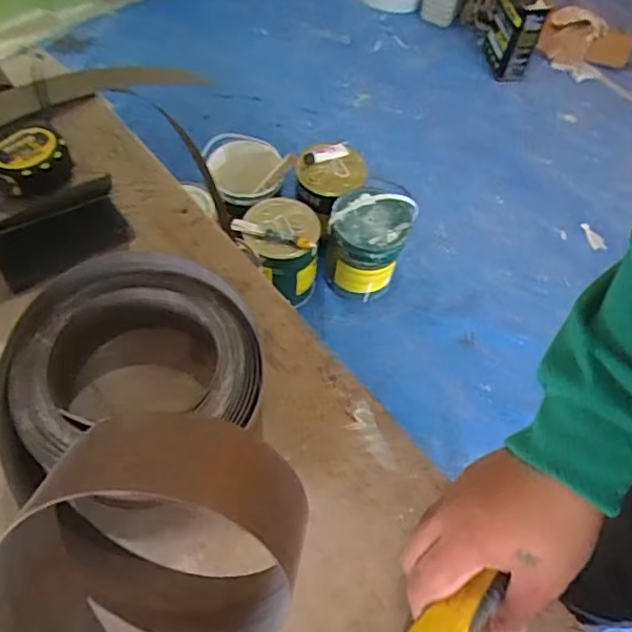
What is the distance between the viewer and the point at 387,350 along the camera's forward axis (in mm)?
1343

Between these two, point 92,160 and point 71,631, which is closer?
point 71,631

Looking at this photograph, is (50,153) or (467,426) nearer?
(50,153)

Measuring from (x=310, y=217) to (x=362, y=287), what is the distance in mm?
206

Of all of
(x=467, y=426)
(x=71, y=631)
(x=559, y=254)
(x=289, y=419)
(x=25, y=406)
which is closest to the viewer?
(x=71, y=631)

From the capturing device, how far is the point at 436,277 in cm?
145.0

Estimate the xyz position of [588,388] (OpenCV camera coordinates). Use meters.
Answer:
(0.154, 0.041, 0.339)

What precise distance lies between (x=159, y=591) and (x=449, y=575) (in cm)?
17.6

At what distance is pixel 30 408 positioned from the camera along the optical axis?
0.396 metres

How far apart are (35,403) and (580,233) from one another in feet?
4.704

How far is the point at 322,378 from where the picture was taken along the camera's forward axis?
48.0 centimetres

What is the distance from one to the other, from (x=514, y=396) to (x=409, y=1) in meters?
1.243

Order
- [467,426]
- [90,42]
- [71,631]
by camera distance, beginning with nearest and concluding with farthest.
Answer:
[71,631] → [467,426] → [90,42]

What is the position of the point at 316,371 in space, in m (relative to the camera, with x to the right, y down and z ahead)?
(0.000, 0.044, 0.482)

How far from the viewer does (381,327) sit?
1.374 m

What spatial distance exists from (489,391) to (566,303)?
0.307 meters

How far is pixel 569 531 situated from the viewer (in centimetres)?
33.3

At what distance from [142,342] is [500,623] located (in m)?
0.322

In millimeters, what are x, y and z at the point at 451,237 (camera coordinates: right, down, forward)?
(339, -195, 1500)

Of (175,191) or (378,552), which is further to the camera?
(175,191)

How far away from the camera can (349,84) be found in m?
1.799

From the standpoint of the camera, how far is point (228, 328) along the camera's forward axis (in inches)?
17.06

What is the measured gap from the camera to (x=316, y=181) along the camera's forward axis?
4.363 ft
